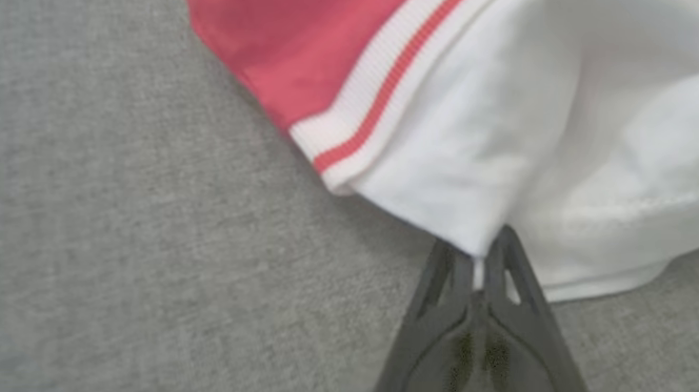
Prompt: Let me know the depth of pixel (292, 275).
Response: 0.109 metres

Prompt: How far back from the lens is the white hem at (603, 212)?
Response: 0.096 metres

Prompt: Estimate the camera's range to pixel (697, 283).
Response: 0.106 metres

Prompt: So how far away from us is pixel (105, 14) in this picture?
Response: 0.154 metres

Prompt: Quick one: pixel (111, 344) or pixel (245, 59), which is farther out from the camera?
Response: pixel (245, 59)

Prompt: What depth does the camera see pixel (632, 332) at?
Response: 0.101 metres

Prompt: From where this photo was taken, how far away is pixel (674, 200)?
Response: 0.092 metres

